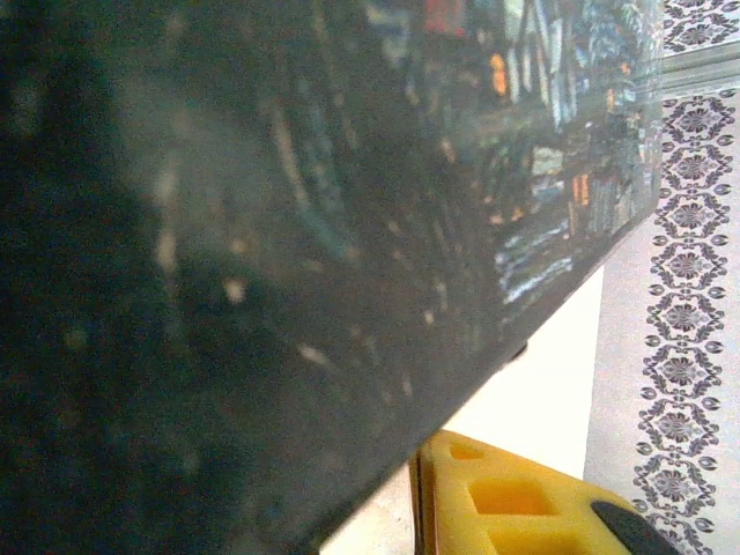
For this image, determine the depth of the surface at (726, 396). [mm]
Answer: Approx. 464 mm
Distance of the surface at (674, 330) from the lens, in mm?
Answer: Approx. 504 mm
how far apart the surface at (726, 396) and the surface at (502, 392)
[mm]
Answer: Approx. 352 mm
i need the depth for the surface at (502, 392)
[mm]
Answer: Approx. 273 mm
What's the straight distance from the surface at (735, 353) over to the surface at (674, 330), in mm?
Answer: Approx. 57 mm
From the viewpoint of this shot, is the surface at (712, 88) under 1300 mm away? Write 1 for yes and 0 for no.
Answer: 1
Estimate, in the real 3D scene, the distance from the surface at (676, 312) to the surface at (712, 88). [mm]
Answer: Approx. 273 mm
